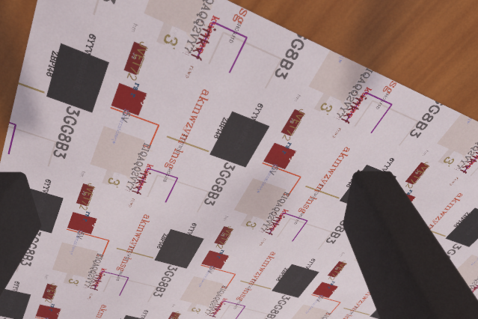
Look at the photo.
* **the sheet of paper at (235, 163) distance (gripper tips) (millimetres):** 30
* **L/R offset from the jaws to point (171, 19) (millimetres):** 6 to the left
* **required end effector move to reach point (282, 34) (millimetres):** 30 to the right; 47 up; 27 forward
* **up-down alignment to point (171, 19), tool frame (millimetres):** 53 up
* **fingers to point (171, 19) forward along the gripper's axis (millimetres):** 24
